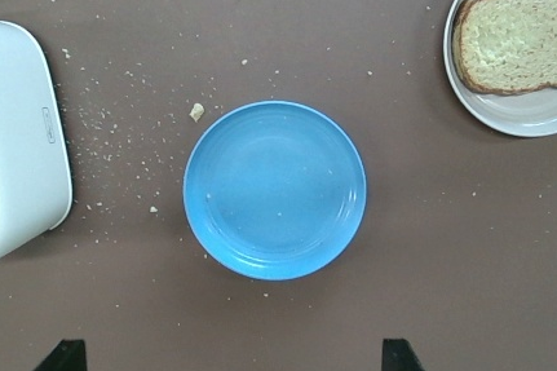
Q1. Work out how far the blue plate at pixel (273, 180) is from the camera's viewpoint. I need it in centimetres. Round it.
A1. 56

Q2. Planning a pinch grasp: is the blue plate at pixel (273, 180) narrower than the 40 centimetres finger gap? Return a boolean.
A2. True

